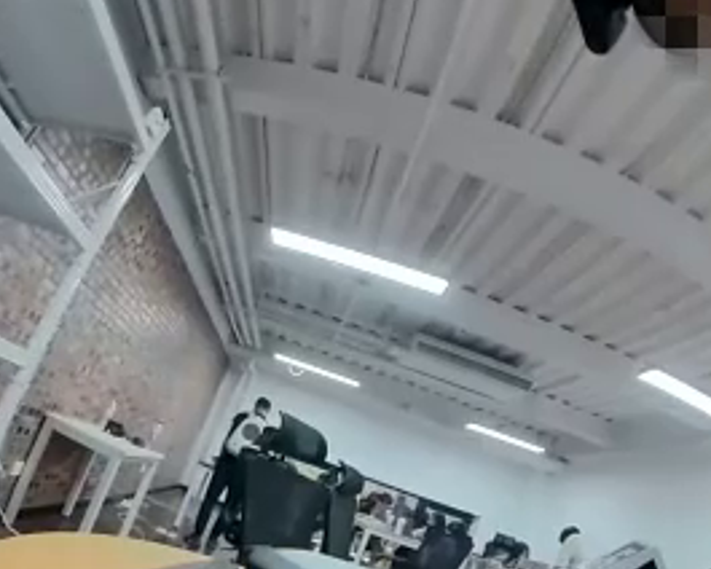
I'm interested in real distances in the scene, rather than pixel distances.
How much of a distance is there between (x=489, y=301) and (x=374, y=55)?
7.492 ft

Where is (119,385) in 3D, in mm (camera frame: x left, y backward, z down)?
(1762, -2627, 730)

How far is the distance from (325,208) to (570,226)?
5.576ft

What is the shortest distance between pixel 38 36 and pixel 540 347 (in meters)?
3.861

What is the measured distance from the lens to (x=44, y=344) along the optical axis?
940 mm

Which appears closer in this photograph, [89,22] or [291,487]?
[89,22]

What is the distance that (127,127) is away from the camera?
1190 millimetres

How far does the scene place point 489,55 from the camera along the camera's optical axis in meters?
1.845

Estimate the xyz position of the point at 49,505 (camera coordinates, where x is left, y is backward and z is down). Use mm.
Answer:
(2018, -1935, 1472)

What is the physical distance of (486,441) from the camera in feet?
15.203

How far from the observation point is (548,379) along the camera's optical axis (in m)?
4.395

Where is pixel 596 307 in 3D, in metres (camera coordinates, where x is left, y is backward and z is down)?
(-1.934, -3.210, 0.125)

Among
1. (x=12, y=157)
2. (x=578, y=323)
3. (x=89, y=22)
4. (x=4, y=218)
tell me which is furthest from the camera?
(x=578, y=323)

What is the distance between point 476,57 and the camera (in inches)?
73.78

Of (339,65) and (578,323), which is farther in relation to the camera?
(578,323)

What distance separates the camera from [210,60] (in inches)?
67.14

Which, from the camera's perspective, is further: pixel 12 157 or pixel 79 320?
pixel 79 320

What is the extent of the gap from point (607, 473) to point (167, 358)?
5223 mm

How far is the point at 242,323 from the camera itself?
14.361 feet

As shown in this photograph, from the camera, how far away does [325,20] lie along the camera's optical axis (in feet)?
6.178

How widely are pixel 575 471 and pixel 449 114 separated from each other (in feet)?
15.270

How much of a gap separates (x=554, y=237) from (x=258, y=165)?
81.59 inches

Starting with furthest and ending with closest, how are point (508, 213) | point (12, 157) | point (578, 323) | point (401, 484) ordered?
point (401, 484) → point (578, 323) → point (508, 213) → point (12, 157)
